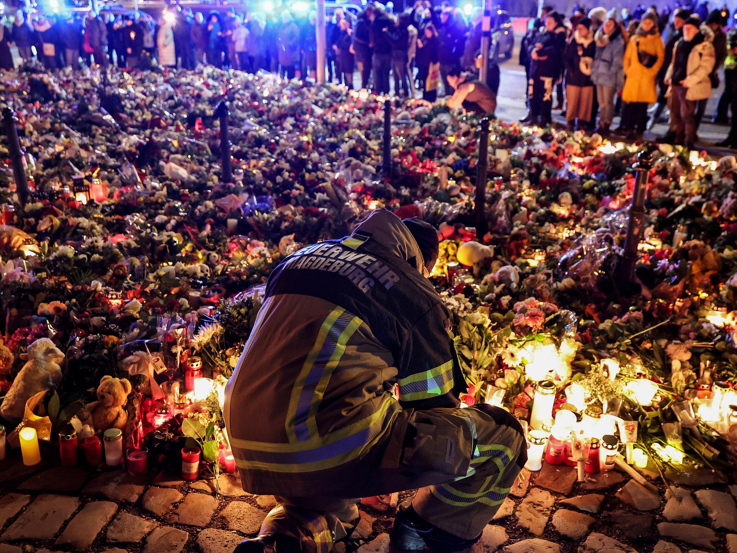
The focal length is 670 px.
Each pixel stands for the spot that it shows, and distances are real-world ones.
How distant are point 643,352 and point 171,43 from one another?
18.1 meters

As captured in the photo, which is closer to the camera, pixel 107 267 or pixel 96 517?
pixel 96 517

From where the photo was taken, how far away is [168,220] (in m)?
7.21

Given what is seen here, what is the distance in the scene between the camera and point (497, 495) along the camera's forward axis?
2919mm

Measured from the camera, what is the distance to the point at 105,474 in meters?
3.50

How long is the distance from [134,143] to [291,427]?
27.4ft

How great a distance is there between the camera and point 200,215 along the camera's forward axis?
7.34 metres

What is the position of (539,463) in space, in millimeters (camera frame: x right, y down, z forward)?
(913, 998, 3621)

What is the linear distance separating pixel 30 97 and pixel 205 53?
8.08 meters

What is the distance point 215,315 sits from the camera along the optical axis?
462 cm

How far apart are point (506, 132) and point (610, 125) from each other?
2101 millimetres

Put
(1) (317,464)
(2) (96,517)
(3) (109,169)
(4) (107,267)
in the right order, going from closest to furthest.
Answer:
(1) (317,464), (2) (96,517), (4) (107,267), (3) (109,169)

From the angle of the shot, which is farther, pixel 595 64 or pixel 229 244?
pixel 595 64

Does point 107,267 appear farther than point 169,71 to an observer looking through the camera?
No

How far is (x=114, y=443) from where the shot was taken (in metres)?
3.51

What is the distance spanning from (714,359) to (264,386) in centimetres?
315

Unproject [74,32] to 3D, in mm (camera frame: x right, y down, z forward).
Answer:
(-8134, -6739, 18510)

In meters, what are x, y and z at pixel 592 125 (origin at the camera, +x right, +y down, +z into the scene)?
(3.74, -2.53, 11.31)

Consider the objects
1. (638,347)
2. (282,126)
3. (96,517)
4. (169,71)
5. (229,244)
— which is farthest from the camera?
(169,71)

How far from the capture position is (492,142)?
32.1ft

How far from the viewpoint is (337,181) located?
8.15 metres

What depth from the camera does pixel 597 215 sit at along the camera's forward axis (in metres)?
7.21

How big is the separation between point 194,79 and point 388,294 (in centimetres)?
1545
